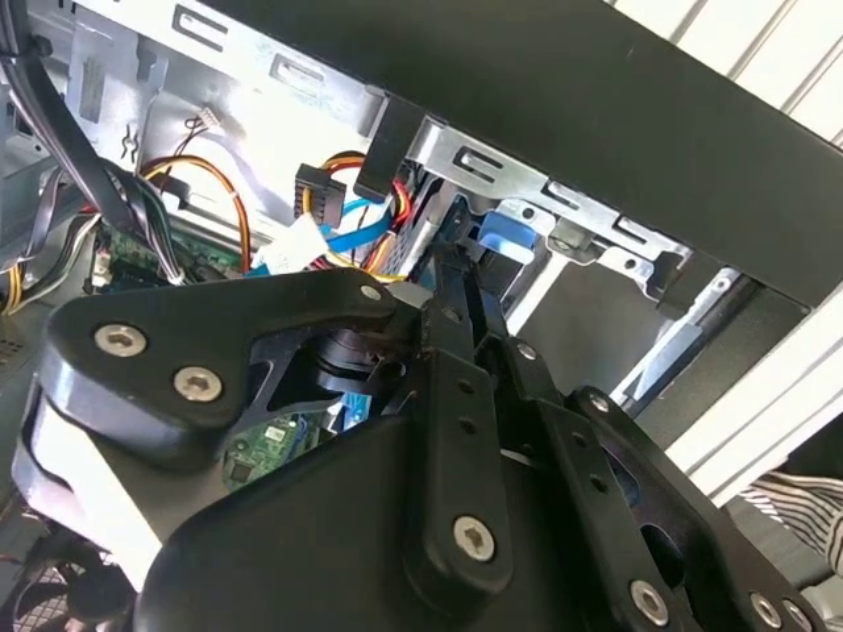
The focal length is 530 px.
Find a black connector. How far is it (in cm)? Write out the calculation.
Pixel: (326, 191)
Endpoints: (295, 190), (343, 201)
Size in the image = sqrt((343 - 295)^2 + (201 - 190)^2) = 49 px
Physical size ≈ 1.5 cm
Distance = focal length * physical size / size in the image = 530 * 1.5 / 49 = 16.2 cm
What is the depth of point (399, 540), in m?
0.066
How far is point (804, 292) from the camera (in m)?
0.142
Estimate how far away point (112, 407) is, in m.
0.064
